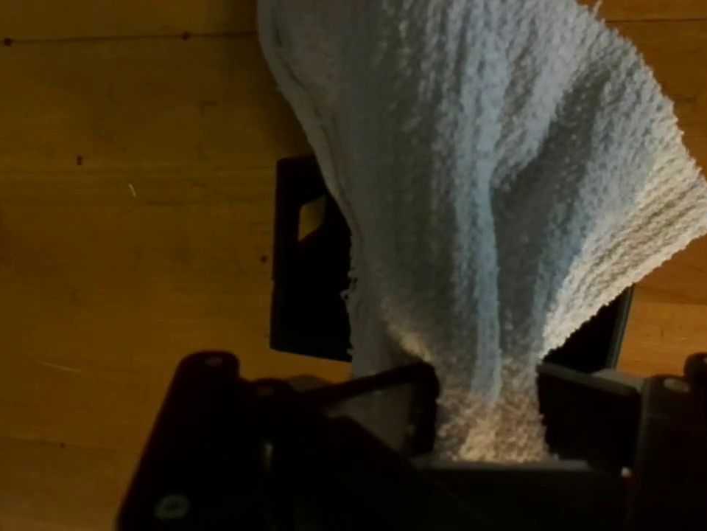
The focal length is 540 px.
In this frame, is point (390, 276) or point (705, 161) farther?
point (705, 161)

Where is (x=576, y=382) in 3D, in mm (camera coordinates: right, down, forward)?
(50, 26, 121)

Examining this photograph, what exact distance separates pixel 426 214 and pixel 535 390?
0.047m

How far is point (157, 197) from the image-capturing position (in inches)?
14.34

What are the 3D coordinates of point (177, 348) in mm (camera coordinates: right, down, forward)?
(-129, 61, 392)

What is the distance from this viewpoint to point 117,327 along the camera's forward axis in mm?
397

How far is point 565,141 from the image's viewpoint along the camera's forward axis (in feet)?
0.419

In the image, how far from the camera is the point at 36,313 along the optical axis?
1.337 feet

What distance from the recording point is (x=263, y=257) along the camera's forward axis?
1.187 feet

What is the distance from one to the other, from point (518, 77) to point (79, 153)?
33.2cm

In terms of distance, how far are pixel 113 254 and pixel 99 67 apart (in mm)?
126

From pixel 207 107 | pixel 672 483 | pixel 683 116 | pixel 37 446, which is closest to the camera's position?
pixel 672 483

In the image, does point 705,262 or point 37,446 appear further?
point 37,446

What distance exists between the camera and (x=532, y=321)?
0.131 m

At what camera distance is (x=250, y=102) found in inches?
13.25

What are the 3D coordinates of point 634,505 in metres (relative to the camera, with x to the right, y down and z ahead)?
(0.039, 0.033, 0.076)

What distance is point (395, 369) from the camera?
129 mm

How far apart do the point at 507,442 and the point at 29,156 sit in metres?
0.380

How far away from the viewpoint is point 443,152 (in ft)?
0.398

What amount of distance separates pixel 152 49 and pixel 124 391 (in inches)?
9.79

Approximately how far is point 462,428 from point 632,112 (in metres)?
0.083

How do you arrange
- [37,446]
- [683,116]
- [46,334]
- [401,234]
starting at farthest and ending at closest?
[37,446] > [46,334] > [683,116] > [401,234]
